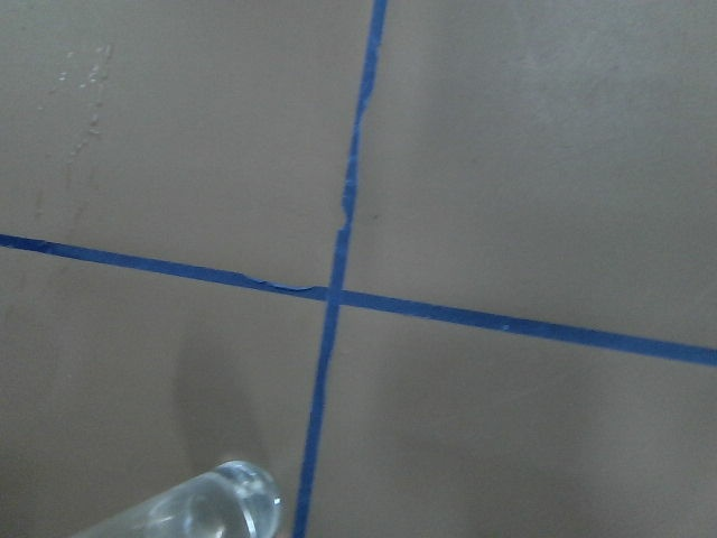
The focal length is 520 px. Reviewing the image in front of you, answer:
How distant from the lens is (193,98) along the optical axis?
1.304 feet

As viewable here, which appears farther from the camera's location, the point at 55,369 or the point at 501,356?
the point at 55,369

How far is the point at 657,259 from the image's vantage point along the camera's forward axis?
0.301 meters

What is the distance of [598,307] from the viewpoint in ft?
1.010

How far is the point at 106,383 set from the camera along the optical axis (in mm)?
402

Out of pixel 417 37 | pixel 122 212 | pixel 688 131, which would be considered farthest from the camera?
pixel 122 212

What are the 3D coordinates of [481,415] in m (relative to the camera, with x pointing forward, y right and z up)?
(0.322, 0.075, -0.092)

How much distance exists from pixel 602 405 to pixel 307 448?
189mm

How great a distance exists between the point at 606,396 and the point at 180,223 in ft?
1.029

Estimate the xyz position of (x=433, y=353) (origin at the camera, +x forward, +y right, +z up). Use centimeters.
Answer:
(33.3, 4.7, -5.6)

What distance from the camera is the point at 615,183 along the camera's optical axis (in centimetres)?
31.0

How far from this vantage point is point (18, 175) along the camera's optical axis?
17.40 inches

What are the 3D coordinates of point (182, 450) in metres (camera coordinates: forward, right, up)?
(0.380, -0.130, -0.134)

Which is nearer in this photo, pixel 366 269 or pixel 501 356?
pixel 501 356

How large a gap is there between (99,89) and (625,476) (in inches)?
18.53

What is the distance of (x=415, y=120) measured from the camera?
1.140ft

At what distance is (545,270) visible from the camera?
12.51 inches

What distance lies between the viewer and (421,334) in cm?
33.6

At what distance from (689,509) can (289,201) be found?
308mm

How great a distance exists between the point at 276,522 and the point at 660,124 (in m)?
0.351

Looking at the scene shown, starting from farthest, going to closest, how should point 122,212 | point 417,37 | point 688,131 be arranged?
1. point 122,212
2. point 417,37
3. point 688,131

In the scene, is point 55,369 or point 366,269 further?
point 55,369

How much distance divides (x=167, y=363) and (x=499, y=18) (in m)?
0.335
